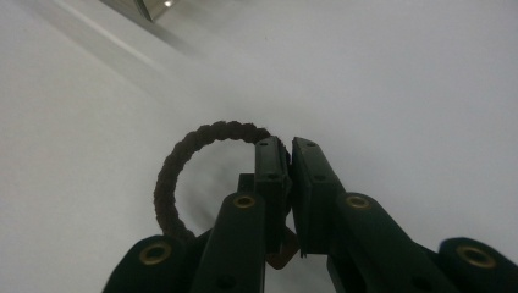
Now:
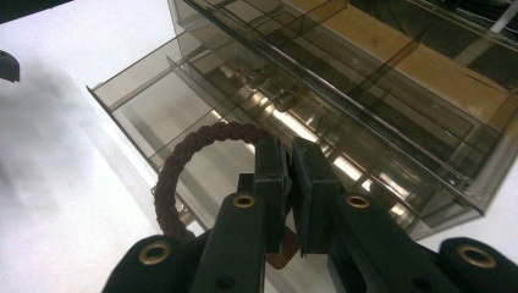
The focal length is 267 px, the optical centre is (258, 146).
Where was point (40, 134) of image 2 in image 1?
out of view
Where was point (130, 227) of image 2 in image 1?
out of view
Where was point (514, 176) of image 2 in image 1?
out of view
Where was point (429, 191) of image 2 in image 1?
out of view
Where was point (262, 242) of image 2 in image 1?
on the gripper
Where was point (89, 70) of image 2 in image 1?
out of view
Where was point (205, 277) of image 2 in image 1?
on the gripper
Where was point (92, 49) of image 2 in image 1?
out of view
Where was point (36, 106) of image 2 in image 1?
out of view
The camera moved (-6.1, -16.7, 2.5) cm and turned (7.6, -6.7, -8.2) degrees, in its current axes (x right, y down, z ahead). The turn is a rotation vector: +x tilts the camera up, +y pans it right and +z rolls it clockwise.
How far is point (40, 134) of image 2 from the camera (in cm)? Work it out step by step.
Same point in image 1: out of view, so can't triangulate
Estimated depth ≈ 24.0 cm
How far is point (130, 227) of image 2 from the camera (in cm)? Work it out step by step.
Same point in image 1: out of view, so can't triangulate
Estimated depth ≈ 20.0 cm
